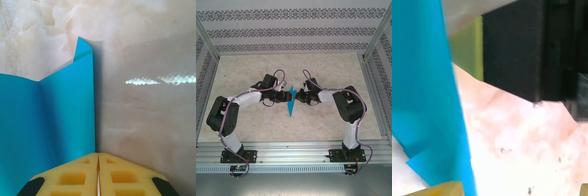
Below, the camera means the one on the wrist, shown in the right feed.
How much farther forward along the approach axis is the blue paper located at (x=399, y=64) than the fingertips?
~5.7 cm
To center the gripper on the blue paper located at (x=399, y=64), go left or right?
Left
